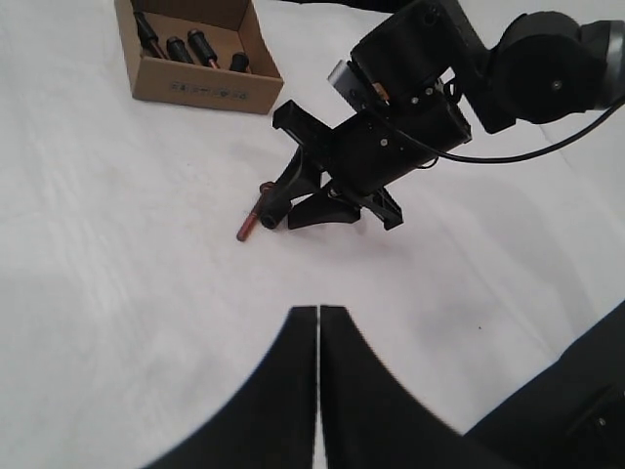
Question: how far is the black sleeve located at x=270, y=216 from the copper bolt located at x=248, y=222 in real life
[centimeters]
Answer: 2.1 centimeters

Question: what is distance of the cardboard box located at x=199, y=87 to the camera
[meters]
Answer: 0.485 meters

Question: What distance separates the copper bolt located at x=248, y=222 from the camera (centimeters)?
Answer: 44.2 centimeters

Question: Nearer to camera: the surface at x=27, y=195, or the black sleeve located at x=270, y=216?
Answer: the surface at x=27, y=195

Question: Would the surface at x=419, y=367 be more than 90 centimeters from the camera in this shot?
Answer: nope

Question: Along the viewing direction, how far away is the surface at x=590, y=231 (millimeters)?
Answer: 728 millimeters

